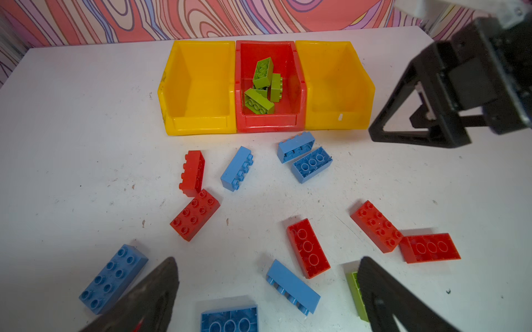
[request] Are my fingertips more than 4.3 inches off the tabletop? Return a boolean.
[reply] true
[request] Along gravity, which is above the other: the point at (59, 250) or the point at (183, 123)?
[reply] the point at (183, 123)
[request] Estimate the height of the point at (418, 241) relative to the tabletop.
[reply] approximately 0.9 inches
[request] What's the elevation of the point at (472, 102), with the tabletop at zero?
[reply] approximately 8.3 inches
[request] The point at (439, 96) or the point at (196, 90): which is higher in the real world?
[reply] the point at (439, 96)
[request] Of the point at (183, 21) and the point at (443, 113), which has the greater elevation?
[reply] the point at (443, 113)
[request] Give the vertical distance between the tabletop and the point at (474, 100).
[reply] approximately 8.3 inches
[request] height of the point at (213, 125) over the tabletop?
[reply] approximately 1.4 inches
